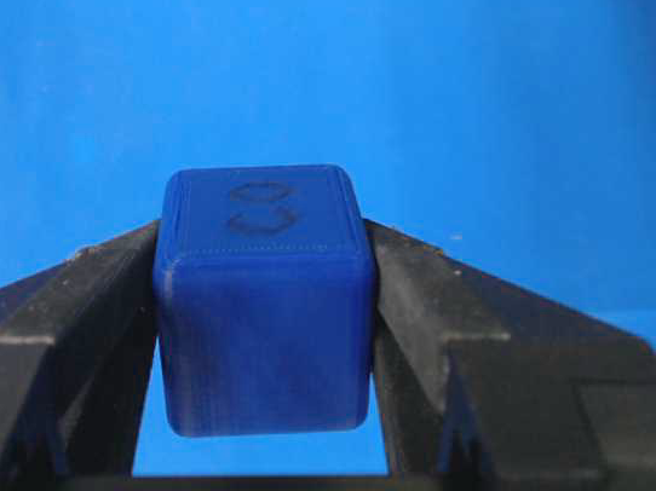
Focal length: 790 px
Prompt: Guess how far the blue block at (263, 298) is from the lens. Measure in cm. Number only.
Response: 12.2

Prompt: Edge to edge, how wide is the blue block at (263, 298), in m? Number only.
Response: 0.034

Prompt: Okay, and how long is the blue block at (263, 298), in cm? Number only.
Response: 4.8

